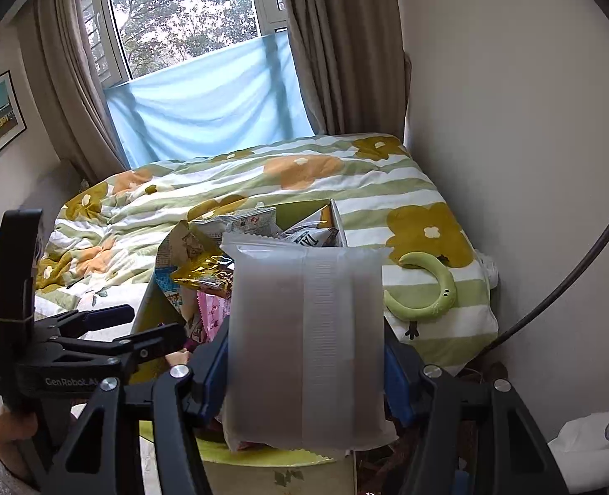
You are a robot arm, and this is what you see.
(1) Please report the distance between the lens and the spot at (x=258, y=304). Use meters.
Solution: 0.096 meters
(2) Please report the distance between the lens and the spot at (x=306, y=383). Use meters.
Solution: 0.086 meters
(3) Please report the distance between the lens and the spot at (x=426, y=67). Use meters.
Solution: 0.822 meters
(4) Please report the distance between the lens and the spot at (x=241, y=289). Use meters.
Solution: 0.100 meters
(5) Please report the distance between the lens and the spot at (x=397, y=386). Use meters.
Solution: 0.074 meters
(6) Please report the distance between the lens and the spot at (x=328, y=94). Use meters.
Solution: 1.133 meters
